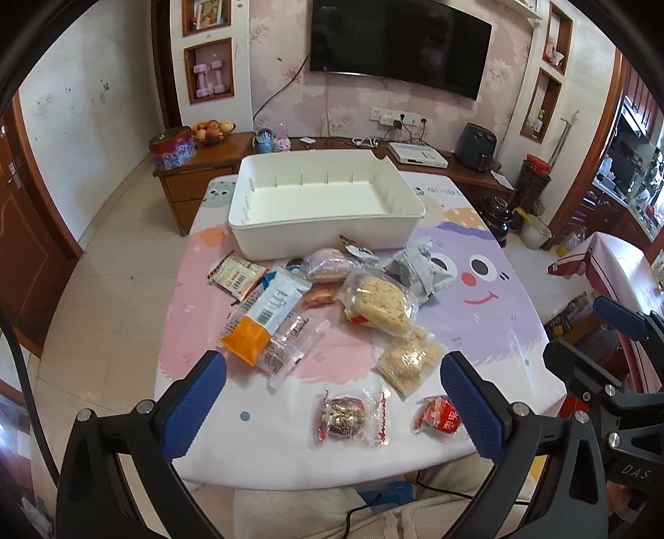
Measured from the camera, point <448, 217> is 20.7 inches away.
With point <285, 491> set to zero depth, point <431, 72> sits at 32.4 inches.
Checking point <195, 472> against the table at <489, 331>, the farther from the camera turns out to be the table at <489, 331>.
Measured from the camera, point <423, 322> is 14.1 inches away.
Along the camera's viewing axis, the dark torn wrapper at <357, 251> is 14.5 inches out.
